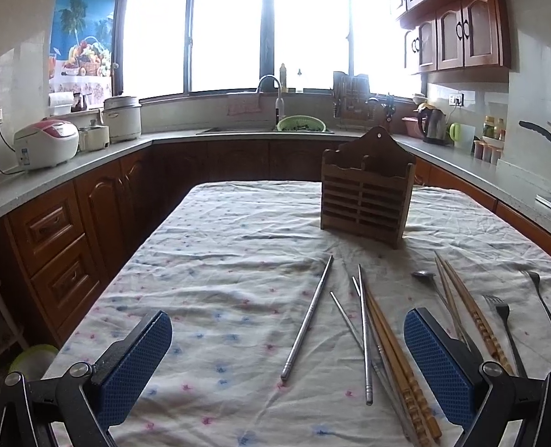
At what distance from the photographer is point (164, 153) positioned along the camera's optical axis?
1.542 metres

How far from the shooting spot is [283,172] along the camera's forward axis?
1.571 m

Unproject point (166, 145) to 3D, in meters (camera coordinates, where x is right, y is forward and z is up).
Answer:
(-0.639, 1.521, 0.458)

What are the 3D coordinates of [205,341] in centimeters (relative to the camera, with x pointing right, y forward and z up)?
(-7.0, 25.6, -11.6)

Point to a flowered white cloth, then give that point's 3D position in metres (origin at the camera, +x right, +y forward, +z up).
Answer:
[217,258], at (-0.083, 0.398, -0.050)

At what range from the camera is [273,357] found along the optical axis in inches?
9.39

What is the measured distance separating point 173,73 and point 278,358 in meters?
2.419

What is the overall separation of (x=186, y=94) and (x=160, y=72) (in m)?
0.345

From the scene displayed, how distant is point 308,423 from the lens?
0.174 metres

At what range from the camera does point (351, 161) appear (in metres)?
0.483

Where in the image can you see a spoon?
(425, 277)

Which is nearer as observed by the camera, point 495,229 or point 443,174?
point 495,229

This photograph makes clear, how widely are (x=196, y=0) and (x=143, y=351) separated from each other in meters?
2.646

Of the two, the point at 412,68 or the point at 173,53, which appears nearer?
the point at 412,68

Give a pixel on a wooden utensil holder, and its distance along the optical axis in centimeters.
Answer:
(366,194), 42.9 centimeters

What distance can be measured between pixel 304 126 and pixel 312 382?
5.753ft

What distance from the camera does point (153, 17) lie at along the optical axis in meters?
1.800

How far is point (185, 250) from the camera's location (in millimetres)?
421

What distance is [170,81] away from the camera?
6.729ft

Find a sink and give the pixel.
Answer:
[254, 128]

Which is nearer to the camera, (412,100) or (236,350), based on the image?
(236,350)
